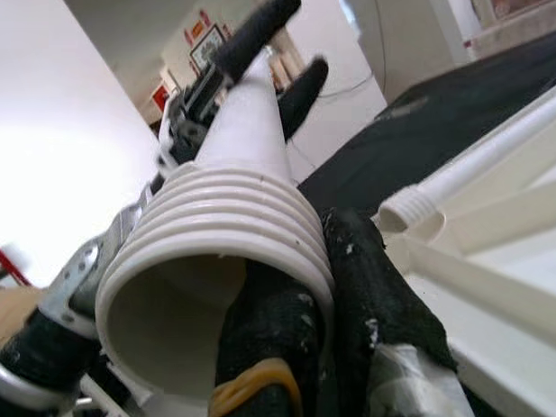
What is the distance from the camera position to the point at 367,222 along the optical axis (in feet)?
0.268

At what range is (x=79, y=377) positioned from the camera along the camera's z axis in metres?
0.266

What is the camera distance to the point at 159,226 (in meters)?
0.066

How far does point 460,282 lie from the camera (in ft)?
0.740

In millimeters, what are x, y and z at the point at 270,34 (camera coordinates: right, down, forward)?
(-4, -104, 214)

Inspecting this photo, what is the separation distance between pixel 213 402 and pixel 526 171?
0.333 m

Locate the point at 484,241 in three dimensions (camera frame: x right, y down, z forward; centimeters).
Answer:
(15.2, 2.5, 26.6)

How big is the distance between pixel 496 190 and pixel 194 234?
1.012 feet

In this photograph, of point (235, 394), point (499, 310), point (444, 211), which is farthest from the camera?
point (444, 211)

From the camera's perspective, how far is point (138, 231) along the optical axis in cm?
6.9

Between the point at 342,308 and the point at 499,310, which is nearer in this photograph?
the point at 342,308

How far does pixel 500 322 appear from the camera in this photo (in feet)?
0.613

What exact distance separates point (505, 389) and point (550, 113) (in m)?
0.305

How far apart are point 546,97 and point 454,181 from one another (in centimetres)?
16.3

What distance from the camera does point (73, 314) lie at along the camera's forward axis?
249 mm

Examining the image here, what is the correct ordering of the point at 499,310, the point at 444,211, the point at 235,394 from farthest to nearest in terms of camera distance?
the point at 444,211, the point at 499,310, the point at 235,394

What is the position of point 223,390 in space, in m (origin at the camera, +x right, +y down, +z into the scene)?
(-0.009, 0.031, 0.061)

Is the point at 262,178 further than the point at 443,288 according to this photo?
No

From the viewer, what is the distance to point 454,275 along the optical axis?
0.233 m

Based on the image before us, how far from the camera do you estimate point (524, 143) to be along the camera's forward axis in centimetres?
32.5

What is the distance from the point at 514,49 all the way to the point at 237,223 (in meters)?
0.962

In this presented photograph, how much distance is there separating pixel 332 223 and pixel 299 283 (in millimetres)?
23

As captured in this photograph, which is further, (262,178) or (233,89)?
(233,89)
